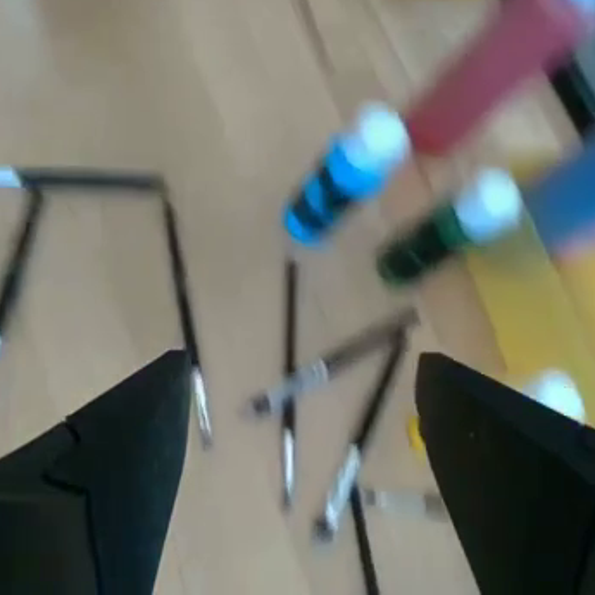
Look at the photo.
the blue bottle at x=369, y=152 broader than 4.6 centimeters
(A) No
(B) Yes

(A) No

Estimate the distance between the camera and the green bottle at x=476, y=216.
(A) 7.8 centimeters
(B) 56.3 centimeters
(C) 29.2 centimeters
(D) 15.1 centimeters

(C) 29.2 centimeters

